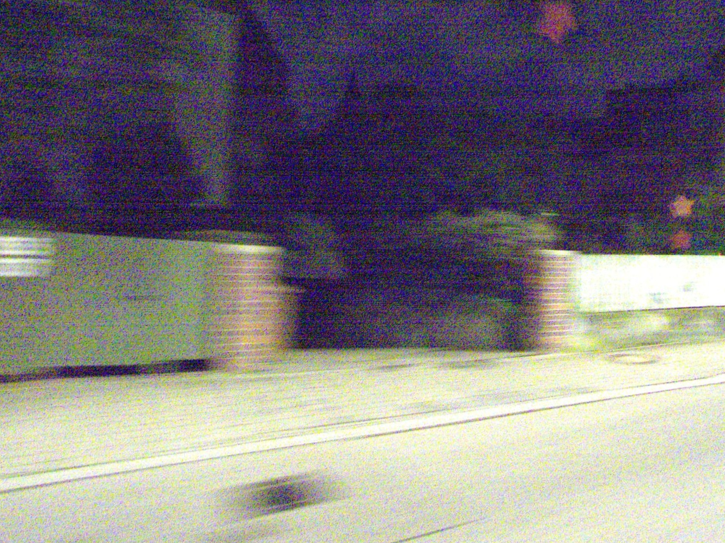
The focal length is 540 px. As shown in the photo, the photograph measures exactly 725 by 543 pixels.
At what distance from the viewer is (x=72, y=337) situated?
6316 millimetres

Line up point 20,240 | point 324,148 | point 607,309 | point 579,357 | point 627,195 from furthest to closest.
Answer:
point 324,148 > point 627,195 > point 607,309 > point 579,357 > point 20,240

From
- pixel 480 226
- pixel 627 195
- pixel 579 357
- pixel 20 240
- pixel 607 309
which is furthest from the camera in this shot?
pixel 627 195

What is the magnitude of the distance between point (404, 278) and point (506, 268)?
4.45 metres

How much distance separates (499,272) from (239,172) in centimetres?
1515

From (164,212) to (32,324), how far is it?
32.6ft

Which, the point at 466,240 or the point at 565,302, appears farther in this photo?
the point at 466,240

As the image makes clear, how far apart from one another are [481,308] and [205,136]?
12.9 m

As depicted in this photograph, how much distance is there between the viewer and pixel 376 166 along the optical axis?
635 inches

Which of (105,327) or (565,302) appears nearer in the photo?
(105,327)

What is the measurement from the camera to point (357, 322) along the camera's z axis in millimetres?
17259

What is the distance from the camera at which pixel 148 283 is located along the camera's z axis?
649 centimetres

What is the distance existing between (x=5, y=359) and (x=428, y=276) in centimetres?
815

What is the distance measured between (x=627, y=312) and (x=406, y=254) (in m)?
6.05

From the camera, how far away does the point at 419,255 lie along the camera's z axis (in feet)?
43.2

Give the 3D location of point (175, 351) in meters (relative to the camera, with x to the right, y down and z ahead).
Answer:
(-2.18, 0.91, 6.67)

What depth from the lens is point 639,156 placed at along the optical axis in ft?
114

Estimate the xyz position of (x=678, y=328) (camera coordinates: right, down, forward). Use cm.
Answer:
(581, 101, 931)

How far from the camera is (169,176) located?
1525 cm

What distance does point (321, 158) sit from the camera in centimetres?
3151

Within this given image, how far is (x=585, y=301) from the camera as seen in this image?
341 inches

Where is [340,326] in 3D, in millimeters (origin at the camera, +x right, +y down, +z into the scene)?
(-691, 1800, 18753)
